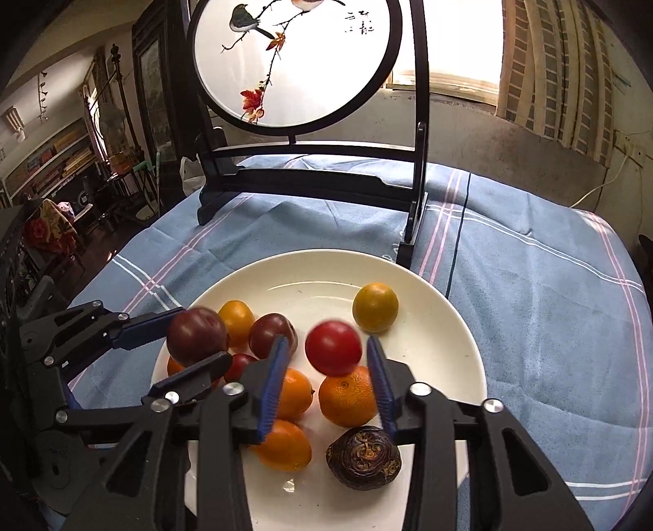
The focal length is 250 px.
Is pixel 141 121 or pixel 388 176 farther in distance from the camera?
pixel 141 121

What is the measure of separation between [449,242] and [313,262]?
6.95 inches

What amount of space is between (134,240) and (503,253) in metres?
0.599

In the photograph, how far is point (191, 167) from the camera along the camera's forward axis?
40.86 inches

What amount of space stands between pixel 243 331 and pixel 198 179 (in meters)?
1.114

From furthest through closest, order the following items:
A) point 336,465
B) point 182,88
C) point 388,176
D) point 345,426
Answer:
1. point 182,88
2. point 388,176
3. point 345,426
4. point 336,465

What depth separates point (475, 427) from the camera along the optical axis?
0.062 m

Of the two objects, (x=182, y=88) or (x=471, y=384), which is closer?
(x=471, y=384)

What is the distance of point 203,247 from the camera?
0.329 m

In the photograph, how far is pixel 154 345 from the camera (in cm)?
21.8

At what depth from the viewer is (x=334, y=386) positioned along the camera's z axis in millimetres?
147

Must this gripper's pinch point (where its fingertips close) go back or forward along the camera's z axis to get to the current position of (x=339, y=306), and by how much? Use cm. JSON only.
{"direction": "forward", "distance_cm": 9.8}

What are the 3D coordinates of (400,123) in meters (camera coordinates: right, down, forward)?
(0.274, -0.583, 0.795)

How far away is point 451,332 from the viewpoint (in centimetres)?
17.3

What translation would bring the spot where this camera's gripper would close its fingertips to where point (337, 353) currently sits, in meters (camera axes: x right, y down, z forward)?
(0.004, 0.006, 0.009)

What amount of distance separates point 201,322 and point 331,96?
0.892 feet

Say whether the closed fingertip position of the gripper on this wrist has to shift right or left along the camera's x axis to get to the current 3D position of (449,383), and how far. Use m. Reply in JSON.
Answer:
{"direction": "right", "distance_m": 0.087}

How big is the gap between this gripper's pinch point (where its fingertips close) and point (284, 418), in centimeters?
6.4

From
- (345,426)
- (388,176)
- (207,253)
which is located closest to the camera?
(345,426)

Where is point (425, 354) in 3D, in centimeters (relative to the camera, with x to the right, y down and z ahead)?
(7.7, 6.0, 18.1)

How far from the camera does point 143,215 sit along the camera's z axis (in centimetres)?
188.1

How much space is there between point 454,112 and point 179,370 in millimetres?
995

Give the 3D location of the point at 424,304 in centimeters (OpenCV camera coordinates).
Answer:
(7.9, 2.2, 19.6)

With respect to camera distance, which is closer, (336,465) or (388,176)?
(336,465)

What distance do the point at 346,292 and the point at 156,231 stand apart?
37.4cm

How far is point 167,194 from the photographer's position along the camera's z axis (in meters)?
1.421

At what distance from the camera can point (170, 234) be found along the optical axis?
1.205ft
